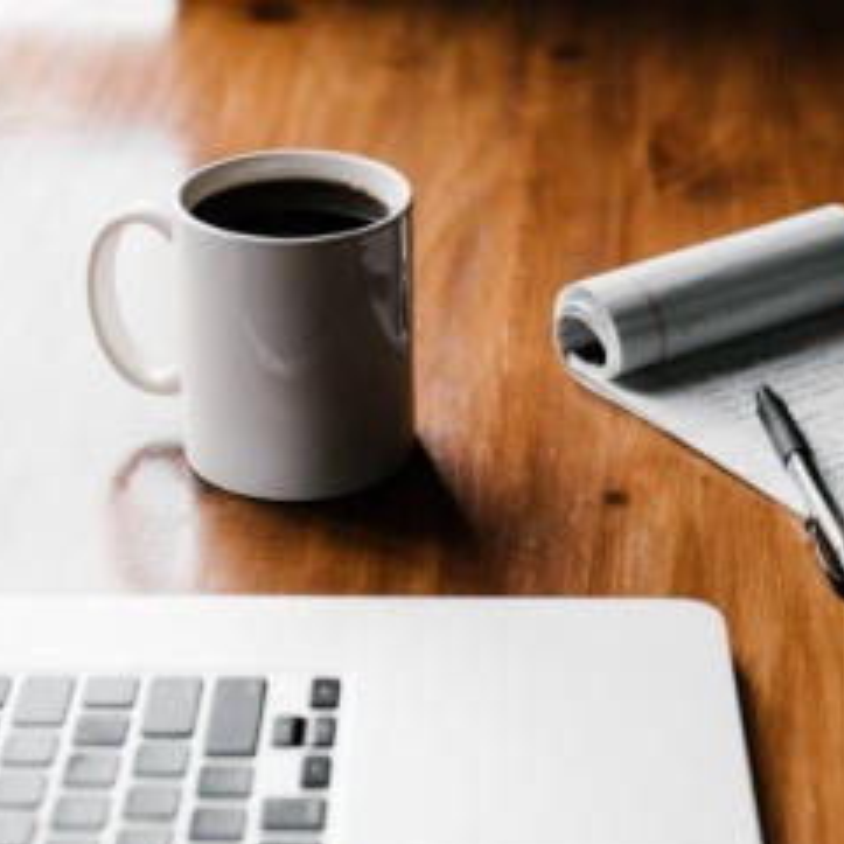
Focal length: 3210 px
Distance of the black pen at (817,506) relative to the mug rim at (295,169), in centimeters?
21.7
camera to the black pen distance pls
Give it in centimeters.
111.4
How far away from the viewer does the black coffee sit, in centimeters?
111.8
